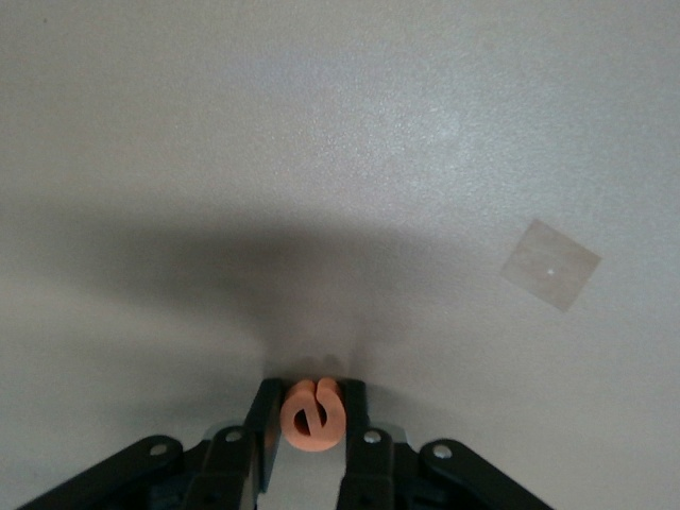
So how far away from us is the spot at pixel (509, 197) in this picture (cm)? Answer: 14.8 centimeters
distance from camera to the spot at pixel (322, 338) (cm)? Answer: 15.6 centimeters
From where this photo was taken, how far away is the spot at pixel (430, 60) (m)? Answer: 0.142 meters
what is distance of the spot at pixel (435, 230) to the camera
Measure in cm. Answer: 15.0 centimeters
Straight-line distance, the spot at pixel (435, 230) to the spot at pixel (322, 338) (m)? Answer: 0.058 meters
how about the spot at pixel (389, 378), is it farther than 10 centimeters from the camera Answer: Yes
